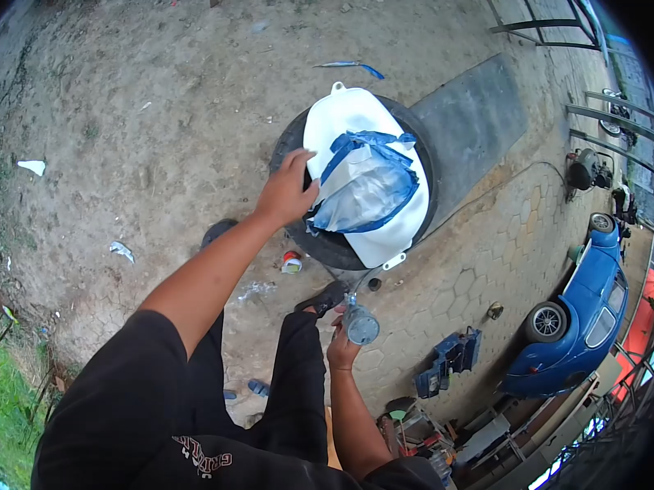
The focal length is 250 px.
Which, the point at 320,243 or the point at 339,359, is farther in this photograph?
the point at 320,243

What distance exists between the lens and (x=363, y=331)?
42.7cm

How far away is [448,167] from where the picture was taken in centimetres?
115.2

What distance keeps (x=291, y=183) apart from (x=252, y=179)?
0.529 metres

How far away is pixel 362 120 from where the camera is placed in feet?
1.867

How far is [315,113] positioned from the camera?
1.964 ft

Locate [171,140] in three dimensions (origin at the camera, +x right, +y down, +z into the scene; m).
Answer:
(-0.570, -0.400, 0.747)

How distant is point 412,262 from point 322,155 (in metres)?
0.928

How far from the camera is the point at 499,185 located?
131.3 cm

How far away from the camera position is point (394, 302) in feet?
4.496

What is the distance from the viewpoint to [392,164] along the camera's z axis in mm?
596

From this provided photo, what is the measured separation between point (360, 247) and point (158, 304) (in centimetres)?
64.2

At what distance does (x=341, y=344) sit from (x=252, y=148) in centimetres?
75.2

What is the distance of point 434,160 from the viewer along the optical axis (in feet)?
2.641

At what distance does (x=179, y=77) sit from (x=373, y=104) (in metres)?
0.698

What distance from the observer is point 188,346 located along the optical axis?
10.47 inches

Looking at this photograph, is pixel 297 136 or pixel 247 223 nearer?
pixel 247 223

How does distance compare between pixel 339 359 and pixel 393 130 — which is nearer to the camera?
pixel 339 359

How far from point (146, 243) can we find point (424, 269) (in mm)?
1422

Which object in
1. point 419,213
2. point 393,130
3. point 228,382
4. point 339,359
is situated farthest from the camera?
point 228,382

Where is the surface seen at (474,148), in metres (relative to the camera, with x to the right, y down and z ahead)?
(0.830, -0.541, 1.149)

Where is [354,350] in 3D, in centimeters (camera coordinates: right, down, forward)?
(6.7, 23.7, 53.2)

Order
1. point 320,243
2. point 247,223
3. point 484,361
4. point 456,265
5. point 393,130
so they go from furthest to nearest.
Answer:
point 484,361 > point 456,265 > point 320,243 > point 393,130 > point 247,223
